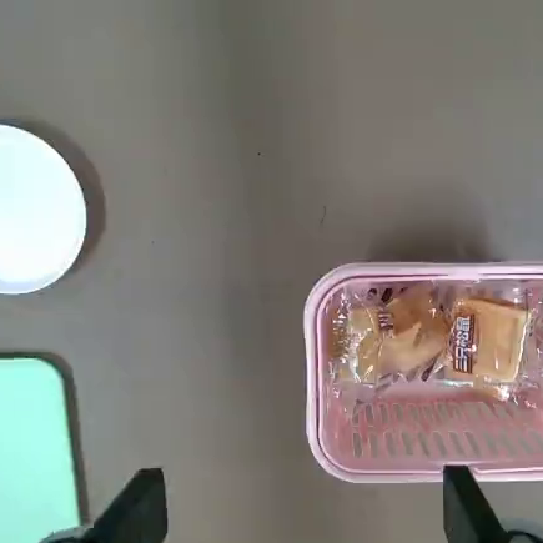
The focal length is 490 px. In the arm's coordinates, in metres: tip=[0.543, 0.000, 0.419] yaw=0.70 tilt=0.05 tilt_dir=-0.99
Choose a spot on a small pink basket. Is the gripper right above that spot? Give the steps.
Small pink basket: pixel (415, 430)
Spot straight below the gripper: (327, 312)
Error right in the picture: about 0.089 m
Error up in the picture: about -0.141 m
Picture right, in the arm's axes = (cos(yaw), sin(yaw)) = (cos(0.70), sin(0.70)) = (0.765, 0.644)
Picture up, in the arm's axes = (-sin(yaw), cos(yaw)) = (-0.644, 0.765)
Move = error right * picture right + error up * picture up = 0.089 * (0.765, 0.644) + (-0.141) * (-0.644, 0.765) = (0.159, -0.051) m
Target = tip + move = (0.543, 0.000) + (0.159, -0.051) = (0.702, -0.051) m
Length of the move = sqrt(0.159^2 + (-0.051)^2) = 0.167 m
Lined up (within 0.02 m)? 0.167 >= 0.02, so no
